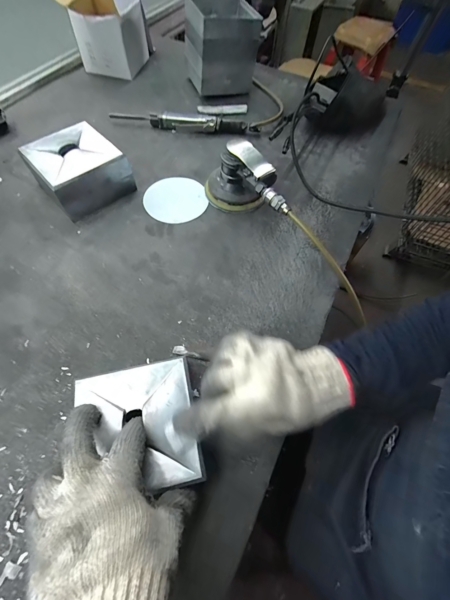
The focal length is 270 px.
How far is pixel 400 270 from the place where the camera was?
4.538ft

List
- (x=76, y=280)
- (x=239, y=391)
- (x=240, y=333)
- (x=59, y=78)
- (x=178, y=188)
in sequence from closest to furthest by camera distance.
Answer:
(x=239, y=391)
(x=240, y=333)
(x=76, y=280)
(x=178, y=188)
(x=59, y=78)

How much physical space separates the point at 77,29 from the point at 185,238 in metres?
0.623

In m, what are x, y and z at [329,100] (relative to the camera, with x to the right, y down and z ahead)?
(0.226, -0.429, 0.584)

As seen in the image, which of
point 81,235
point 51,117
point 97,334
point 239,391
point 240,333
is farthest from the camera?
point 51,117

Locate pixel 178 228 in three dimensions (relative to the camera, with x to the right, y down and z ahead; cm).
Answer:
(-7.9, -12.4, 46.5)

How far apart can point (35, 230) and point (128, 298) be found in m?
0.216

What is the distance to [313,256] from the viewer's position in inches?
17.50

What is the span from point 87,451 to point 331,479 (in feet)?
0.992

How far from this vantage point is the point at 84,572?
17.7 centimetres

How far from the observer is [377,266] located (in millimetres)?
1401

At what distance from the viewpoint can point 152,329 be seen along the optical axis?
376 mm

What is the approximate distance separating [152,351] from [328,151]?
0.556 metres

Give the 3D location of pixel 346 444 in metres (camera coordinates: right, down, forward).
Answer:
(0.165, 0.196, 0.366)

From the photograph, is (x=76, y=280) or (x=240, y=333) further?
(x=76, y=280)

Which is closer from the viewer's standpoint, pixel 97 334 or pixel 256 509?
pixel 256 509

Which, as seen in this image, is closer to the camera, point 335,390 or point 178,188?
point 335,390

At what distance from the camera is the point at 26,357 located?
354 mm

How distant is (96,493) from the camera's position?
21.1cm

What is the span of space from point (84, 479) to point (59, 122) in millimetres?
725

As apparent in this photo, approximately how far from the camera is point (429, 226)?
1169 mm

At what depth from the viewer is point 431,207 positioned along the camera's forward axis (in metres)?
1.169

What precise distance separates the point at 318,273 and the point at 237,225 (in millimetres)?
159
